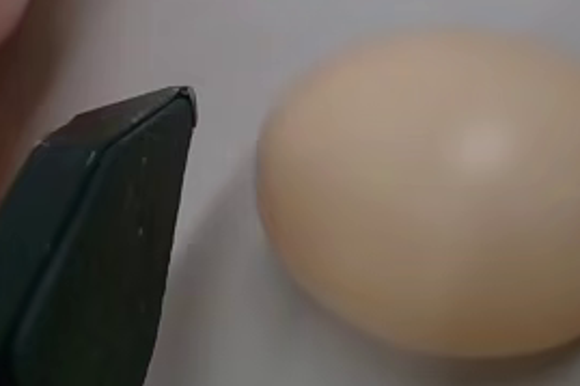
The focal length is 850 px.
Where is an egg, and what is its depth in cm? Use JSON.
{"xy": [460, 195], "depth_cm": 8.1}
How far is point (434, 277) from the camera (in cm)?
8.4
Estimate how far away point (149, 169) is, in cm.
9.0
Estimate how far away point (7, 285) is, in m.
0.062
